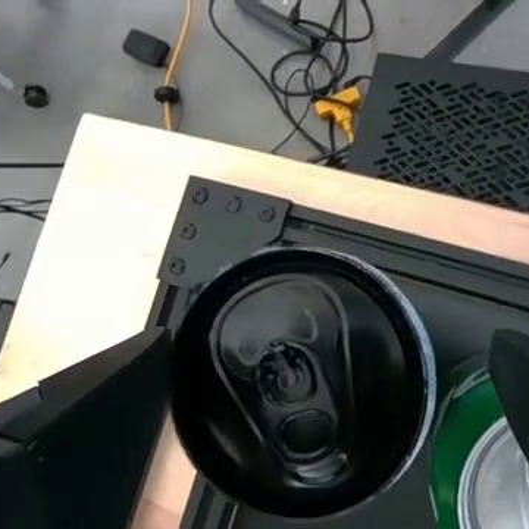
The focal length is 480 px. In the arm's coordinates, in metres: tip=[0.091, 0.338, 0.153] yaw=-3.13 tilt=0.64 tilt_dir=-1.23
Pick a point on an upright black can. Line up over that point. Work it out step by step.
Upright black can: at (299, 378)
Where the gripper would land: (332, 351)
Gap right in the picture: about -0.004 m
Gap up in the picture: about -0.006 m
Picture right, in the arm's axes = (cos(yaw), sin(yaw)) = (cos(-3.13), sin(-3.13)) = (-1.000, -0.012)
Picture up, in the arm's axes = (-sin(yaw), cos(yaw)) = (0.012, -1.000)
Move = gap right * picture right + gap up * picture up = -0.004 * (-1.000, -0.012) + (-0.006) * (0.012, -1.000) = (0.004, 0.006) m
Target = tip + move = (0.091, 0.338) + (0.004, 0.006) = (0.095, 0.344) m
Distance to move = sqrt(0.004^2 + 0.006^2) = 0.007 m
Lined up already (within 0.02 m)? 0.007 < 0.02, so yes
